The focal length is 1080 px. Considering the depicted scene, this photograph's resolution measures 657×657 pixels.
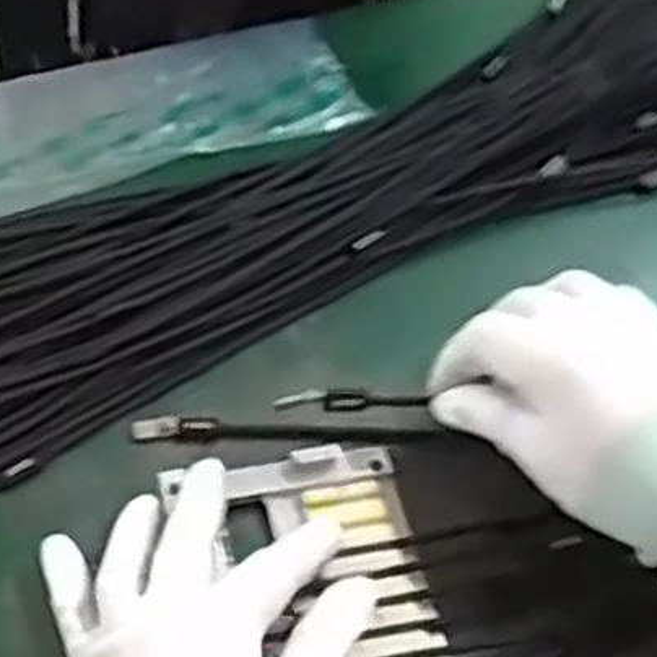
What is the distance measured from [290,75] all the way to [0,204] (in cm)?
18.4

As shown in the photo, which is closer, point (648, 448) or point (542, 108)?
point (648, 448)

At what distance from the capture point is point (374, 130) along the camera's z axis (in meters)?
0.573

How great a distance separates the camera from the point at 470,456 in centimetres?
46.9

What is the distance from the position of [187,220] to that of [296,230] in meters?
0.056

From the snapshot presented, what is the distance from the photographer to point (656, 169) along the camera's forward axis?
58.1cm

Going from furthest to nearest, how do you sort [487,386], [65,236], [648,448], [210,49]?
[210,49], [65,236], [487,386], [648,448]

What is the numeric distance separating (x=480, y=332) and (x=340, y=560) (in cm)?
10.8

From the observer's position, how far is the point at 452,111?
571mm

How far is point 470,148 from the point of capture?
0.567 metres

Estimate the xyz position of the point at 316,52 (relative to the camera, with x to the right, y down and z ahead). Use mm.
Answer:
(-8, -162, 646)

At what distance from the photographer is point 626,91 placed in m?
0.596

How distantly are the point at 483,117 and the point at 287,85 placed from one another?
0.390ft

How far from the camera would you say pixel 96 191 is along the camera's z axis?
0.567 m

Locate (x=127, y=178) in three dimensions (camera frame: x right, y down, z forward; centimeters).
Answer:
(-10.8, -8.1, 57.5)

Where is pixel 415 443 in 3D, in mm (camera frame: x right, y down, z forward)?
(37, 50, 474)

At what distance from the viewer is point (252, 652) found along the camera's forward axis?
0.369 m

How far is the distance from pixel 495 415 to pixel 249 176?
0.200 m

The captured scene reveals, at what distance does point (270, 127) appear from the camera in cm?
60.0

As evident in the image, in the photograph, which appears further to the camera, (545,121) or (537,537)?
(545,121)

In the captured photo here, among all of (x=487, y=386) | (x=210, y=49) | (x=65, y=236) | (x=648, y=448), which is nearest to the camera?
(x=648, y=448)

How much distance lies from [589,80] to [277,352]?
223 mm

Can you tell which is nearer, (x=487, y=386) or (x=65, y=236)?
(x=487, y=386)
